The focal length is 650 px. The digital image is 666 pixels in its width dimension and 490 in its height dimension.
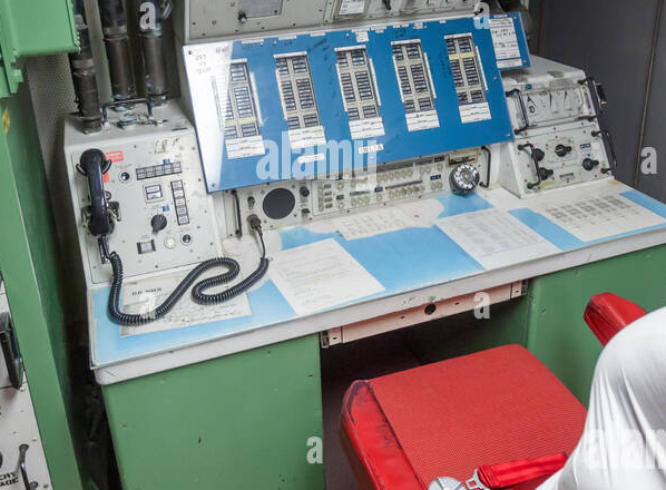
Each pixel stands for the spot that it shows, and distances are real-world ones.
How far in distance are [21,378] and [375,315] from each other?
98 centimetres

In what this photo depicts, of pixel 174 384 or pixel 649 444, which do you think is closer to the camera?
pixel 649 444

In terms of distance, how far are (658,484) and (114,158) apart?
1591 mm

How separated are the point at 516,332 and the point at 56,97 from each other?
1906 mm

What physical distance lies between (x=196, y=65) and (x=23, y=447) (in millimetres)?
1231

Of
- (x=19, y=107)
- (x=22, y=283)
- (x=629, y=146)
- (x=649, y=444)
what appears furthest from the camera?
(x=629, y=146)

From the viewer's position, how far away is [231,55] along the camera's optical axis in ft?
6.69

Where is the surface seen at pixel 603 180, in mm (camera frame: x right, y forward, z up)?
(1016, 2466, 247)

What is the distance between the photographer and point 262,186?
6.85ft

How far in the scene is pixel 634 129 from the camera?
283 centimetres

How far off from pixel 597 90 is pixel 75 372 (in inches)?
90.3

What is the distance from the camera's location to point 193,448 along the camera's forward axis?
5.95ft

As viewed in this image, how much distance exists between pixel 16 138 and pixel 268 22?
87 centimetres

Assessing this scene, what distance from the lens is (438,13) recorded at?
235cm

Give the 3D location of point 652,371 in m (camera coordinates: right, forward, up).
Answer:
(0.39, 0.82, -0.15)

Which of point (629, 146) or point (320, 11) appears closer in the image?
point (320, 11)

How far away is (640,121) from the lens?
2.79 m

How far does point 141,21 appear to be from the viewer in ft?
6.86

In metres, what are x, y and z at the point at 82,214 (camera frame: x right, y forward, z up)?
(-0.72, 1.84, 0.09)

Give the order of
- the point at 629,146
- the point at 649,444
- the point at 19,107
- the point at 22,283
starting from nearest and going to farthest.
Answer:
the point at 649,444 → the point at 22,283 → the point at 19,107 → the point at 629,146

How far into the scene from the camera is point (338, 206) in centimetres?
222

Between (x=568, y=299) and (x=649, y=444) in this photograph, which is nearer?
(x=649, y=444)

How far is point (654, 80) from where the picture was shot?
269cm
